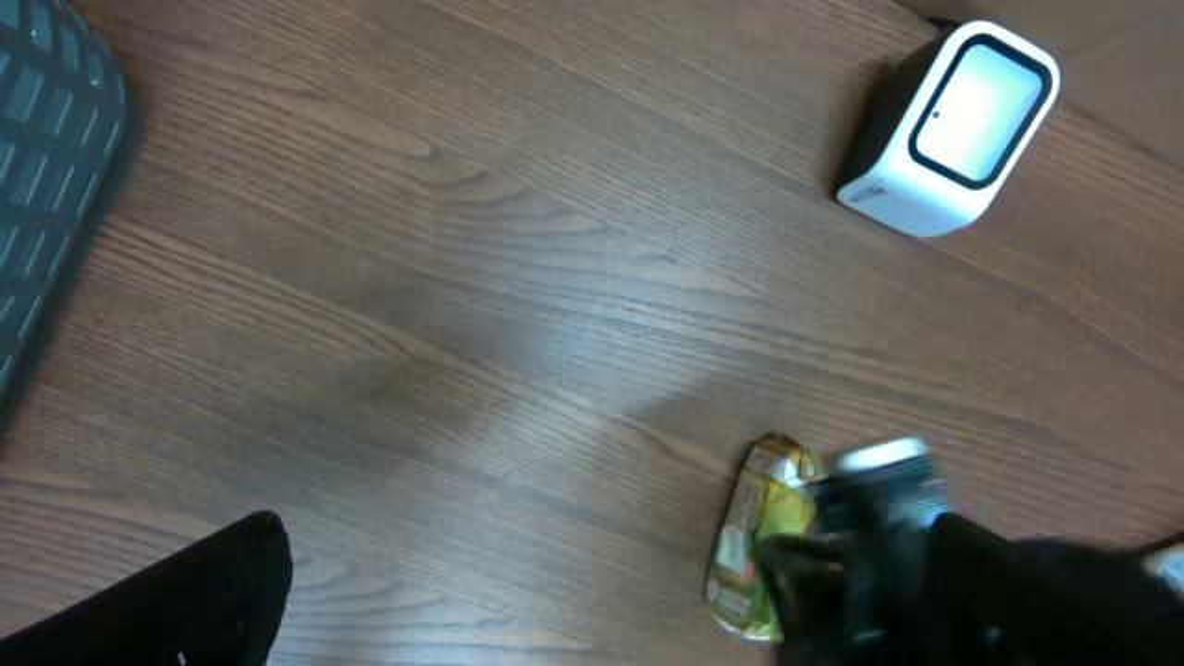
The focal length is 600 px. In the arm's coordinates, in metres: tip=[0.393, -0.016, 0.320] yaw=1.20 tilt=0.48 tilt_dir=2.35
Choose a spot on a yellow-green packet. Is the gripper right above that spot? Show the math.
Yellow-green packet: pixel (770, 509)
Going straight down, the gripper lands at: (494, 375)
Error right in the image ≈ 0.191 m
Error up in the image ≈ -0.093 m
Image right, in the arm's axes = (cos(yaw), sin(yaw)) = (cos(1.20), sin(1.20)) = (0.362, 0.932)
Image up, in the arm's axes = (-sin(yaw), cos(yaw)) = (-0.932, 0.362)
Move = error right × image right + error up × image up = 0.191 × (0.362, 0.932) + (-0.093) × (-0.932, 0.362) = (0.156, 0.144) m
New position = tip + move = (0.393, -0.016) + (0.156, 0.144) = (0.549, 0.128) m
Distance to move = √(0.156² + 0.144²) = 0.212 m
Lined up (within 0.02 m)? 0.212 ≥ 0.02, so no
